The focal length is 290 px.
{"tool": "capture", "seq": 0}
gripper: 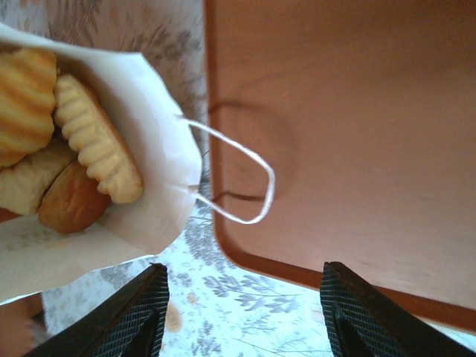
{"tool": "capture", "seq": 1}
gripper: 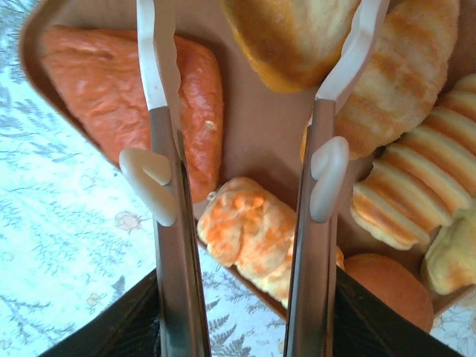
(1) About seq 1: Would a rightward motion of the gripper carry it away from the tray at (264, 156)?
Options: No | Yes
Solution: No
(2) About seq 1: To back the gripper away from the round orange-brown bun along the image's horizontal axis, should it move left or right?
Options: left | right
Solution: left
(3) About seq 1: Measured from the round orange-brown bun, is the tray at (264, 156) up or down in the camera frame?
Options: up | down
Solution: up
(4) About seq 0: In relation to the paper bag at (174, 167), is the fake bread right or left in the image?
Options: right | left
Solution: left
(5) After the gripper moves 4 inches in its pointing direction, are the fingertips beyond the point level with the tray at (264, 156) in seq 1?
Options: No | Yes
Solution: No
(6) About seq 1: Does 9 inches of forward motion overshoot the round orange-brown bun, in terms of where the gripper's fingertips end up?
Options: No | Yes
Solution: Yes
